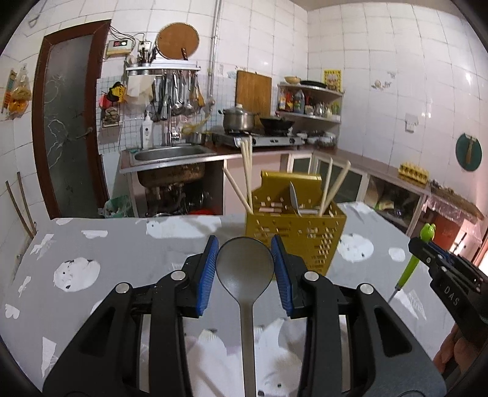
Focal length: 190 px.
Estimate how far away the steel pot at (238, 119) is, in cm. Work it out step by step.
Physical size: about 22.8 cm
Edge pixels: (223, 117), (254, 117)
Size in the image = 254 - 223 = 31 px
Distance from the camera = focal length * physical size / size in the image = 190 * 22.8 / 31 = 139.7 cm
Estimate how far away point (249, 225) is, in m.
0.252
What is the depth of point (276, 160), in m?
1.458
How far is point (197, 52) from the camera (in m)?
1.217
